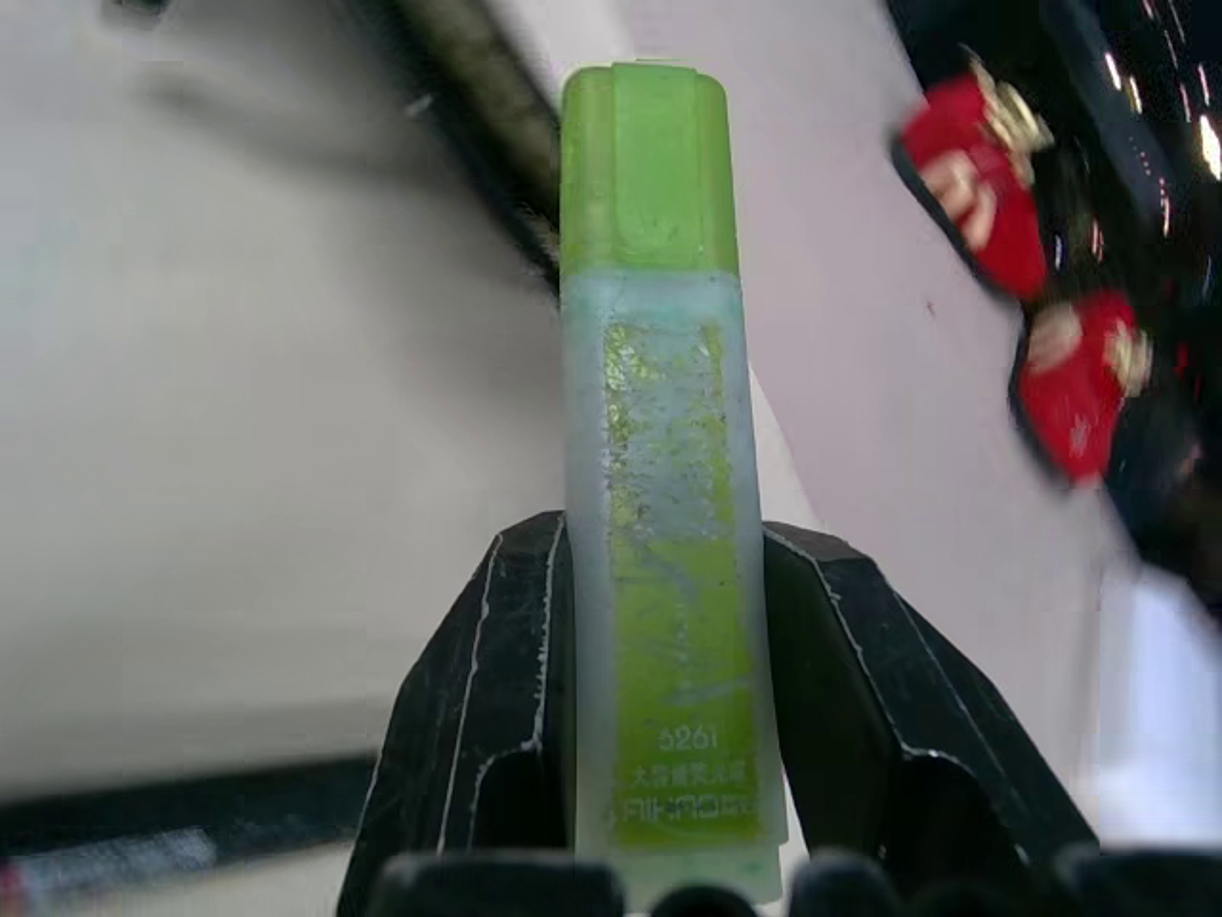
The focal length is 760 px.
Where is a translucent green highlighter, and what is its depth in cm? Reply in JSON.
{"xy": [680, 793], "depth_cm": 8.1}
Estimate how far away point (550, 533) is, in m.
0.088
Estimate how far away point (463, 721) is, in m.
0.061
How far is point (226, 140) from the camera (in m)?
0.196
